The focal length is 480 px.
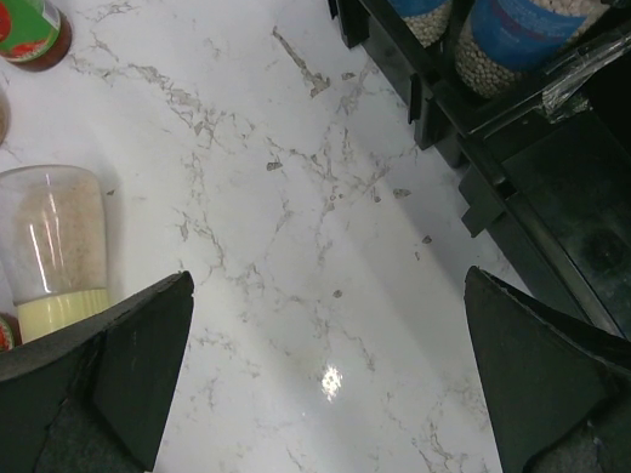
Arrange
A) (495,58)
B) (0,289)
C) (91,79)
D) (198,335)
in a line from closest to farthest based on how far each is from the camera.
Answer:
(495,58) → (198,335) → (0,289) → (91,79)

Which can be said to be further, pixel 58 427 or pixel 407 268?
pixel 407 268

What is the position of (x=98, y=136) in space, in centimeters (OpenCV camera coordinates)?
(-15.3, -7.1, 33.8)

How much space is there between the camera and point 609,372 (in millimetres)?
71

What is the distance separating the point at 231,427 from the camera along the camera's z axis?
28.8cm

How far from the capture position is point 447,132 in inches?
10.47

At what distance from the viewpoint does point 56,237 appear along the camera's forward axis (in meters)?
0.278

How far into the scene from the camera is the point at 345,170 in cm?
30.8

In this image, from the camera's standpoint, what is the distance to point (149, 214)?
0.321 m

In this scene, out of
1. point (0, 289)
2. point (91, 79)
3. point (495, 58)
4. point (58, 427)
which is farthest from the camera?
point (91, 79)

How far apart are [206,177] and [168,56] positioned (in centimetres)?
10.0

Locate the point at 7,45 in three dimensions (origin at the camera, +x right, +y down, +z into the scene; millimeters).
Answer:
(-207, -129, 321)

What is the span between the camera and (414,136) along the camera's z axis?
0.289m

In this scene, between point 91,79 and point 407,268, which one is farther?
point 91,79

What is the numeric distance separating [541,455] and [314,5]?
322 millimetres

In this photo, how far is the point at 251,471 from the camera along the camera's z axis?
0.922ft

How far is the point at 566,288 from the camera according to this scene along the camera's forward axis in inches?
7.96

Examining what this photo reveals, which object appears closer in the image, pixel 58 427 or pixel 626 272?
pixel 58 427

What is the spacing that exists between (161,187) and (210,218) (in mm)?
42

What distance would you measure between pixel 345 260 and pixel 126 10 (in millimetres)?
252

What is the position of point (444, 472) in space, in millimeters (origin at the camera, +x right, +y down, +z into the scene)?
(73, 132, 266)

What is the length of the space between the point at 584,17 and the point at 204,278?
25.2 cm

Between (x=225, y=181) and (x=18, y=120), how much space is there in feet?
0.549
